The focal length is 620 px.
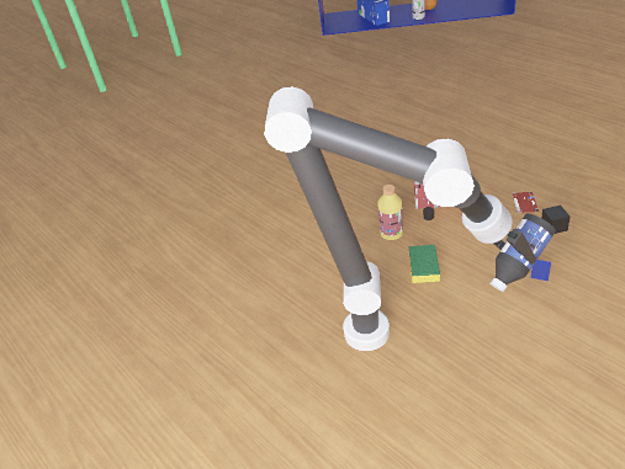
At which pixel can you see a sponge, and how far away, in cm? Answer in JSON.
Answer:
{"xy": [424, 264], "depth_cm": 151.8}

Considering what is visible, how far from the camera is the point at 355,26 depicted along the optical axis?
2.682m

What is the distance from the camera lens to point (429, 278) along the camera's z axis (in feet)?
4.928

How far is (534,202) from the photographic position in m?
1.678

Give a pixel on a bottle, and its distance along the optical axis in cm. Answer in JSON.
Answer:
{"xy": [513, 260], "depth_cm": 120.5}

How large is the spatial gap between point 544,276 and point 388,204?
0.406 meters

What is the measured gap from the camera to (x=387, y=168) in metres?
1.019

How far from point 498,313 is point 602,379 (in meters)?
0.251

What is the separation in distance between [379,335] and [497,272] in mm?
297

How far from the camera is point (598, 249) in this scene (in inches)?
59.89

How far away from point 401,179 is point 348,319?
58.2cm

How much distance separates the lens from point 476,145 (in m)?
1.910

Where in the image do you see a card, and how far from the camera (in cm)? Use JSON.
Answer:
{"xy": [525, 202], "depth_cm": 168.3}

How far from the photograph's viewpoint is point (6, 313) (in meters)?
1.619

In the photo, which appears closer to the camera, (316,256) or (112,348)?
(112,348)

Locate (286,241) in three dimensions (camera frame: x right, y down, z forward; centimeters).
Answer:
(-7.0, 2.0, 168.8)

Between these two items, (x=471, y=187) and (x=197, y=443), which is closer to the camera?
(x=471, y=187)

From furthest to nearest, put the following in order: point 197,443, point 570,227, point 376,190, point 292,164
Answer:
point 376,190 > point 570,227 > point 197,443 > point 292,164

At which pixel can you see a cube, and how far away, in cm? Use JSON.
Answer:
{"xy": [556, 218], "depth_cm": 155.1}

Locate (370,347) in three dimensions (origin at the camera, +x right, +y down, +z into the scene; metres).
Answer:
(0.127, 0.249, 1.370)

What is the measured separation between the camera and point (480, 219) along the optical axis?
1094mm
